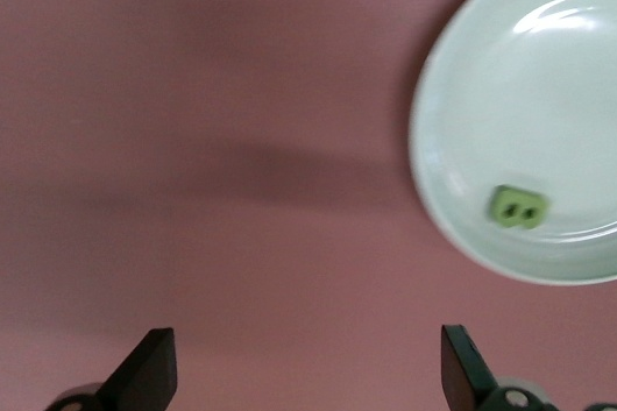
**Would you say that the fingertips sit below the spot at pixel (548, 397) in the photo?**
No.

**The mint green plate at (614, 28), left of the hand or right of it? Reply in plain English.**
Measured against the claw, the mint green plate at (614, 28) lies right.

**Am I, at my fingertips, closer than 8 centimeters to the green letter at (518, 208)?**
no

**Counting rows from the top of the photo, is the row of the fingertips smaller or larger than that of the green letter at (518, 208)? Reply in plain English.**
The row number is larger for the fingertips.

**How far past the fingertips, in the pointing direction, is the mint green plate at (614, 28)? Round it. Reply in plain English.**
Depth-wise, along the approach, the mint green plate at (614, 28) lies in front of the fingers by 9 centimeters.

